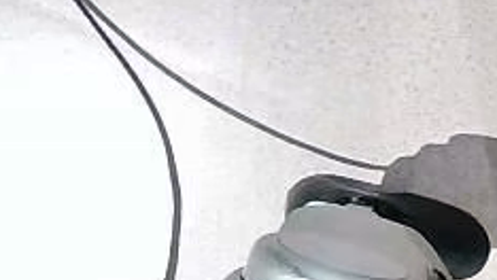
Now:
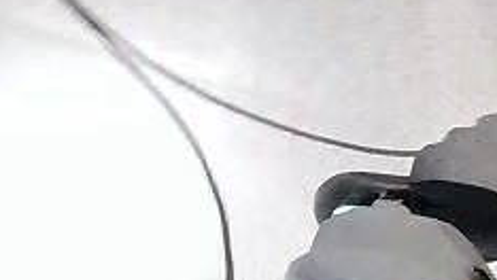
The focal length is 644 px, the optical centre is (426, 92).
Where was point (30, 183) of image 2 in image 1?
[3, 158]
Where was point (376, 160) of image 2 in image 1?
[349, 169]
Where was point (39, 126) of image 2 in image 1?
[18, 102]
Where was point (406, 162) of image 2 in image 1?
[378, 174]
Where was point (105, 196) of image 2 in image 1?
[76, 178]
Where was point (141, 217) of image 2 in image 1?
[110, 202]
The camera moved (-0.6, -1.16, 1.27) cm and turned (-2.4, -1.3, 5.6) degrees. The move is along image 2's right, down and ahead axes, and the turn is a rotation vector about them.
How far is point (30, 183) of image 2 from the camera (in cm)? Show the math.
Match in image 1: (3, 158)
Lens distortion: too large to triangulate
Estimated depth ≈ 59.7 cm
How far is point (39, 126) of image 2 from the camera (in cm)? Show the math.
Match in image 1: (18, 102)
Lens distortion: too large to triangulate
Estimated depth ≈ 59.9 cm
